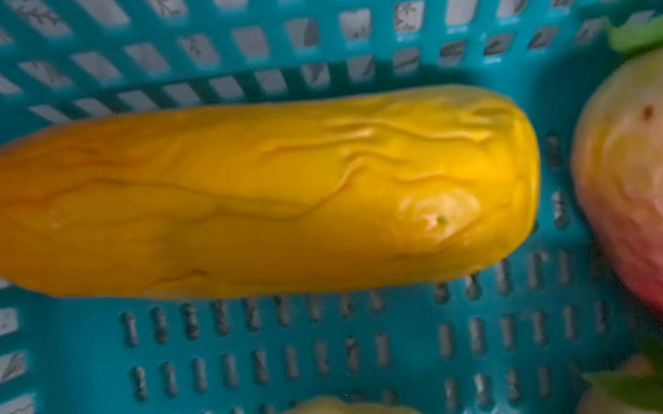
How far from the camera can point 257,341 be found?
118mm

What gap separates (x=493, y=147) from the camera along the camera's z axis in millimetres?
75

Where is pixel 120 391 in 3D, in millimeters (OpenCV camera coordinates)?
(-61, 51, 122)

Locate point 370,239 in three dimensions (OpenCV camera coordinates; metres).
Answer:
(0.008, 0.006, 0.076)

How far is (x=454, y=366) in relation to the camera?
0.366ft

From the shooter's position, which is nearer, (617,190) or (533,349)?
(617,190)

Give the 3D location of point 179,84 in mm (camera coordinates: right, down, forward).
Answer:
(-33, -25, 98)

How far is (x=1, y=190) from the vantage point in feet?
0.27

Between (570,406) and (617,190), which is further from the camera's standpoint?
(570,406)

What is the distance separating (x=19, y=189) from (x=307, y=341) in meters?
0.07

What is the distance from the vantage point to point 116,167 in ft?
0.26

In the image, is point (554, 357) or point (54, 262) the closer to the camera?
point (54, 262)

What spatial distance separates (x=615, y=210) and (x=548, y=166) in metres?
0.03

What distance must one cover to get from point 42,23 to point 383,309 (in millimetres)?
92

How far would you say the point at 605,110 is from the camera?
0.08 m

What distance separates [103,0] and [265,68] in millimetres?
31

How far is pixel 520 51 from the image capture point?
0.10 metres

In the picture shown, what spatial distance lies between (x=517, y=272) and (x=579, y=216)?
0.02 metres

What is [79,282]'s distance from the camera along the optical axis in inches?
3.43

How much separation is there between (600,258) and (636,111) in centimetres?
4.9

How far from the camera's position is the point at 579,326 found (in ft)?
0.35
